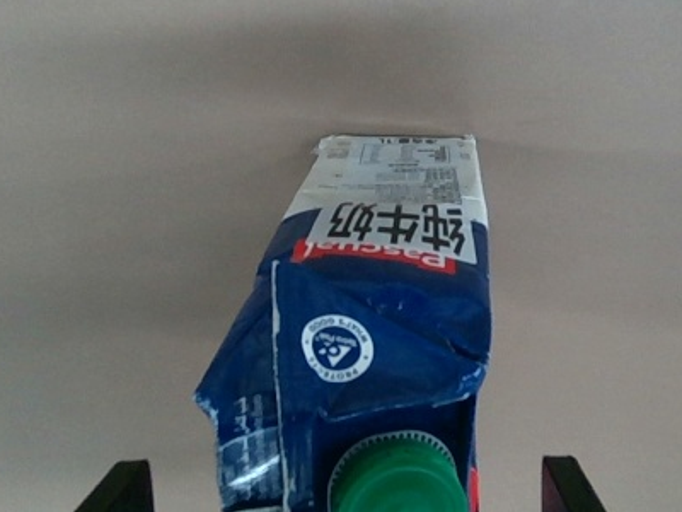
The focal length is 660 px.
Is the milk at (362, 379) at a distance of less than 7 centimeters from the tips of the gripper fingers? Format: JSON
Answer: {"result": true}
